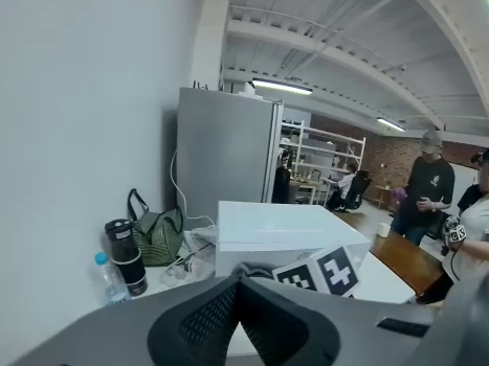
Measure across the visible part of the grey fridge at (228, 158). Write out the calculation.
True span ≈ 53.9 cm
Opposite edges: (177, 152), (275, 164)
Span in the image = √((275 - 177)² + (164 - 152)²) = 99 px
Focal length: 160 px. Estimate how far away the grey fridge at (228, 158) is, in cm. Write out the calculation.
Distance from the camera = focal length · true span / span in the image = 160 · 53.9 / 99 = 87.1 cm
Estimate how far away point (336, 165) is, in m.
3.559
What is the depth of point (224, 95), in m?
0.756
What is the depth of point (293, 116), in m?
3.627
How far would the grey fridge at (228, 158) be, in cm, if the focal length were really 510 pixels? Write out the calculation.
Distance from the camera = focal length · true span / span in the image = 510 · 53.9 / 99 = 277.7 cm
